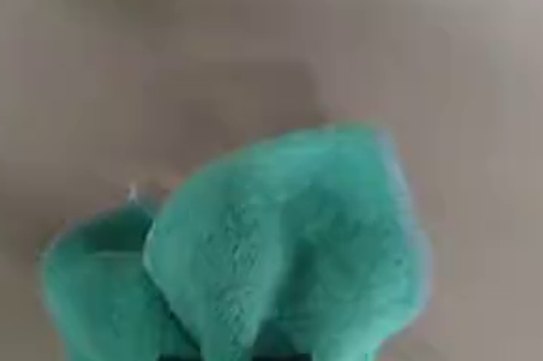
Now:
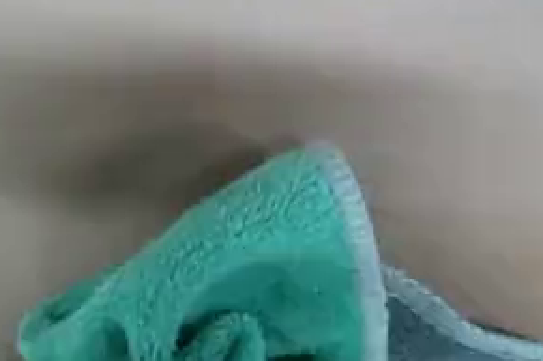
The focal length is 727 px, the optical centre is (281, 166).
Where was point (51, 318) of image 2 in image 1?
moved
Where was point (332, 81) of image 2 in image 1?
out of view
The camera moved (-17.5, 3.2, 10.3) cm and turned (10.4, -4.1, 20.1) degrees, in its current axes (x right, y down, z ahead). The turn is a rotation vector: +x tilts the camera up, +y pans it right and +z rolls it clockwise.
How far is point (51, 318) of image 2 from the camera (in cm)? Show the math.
Match in image 1: it moved, so can't triangulate
Depth by eye ≈ 14.2 cm
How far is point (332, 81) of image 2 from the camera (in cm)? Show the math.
Match in image 1: out of view, so can't triangulate
Depth by eye ≈ 15.7 cm
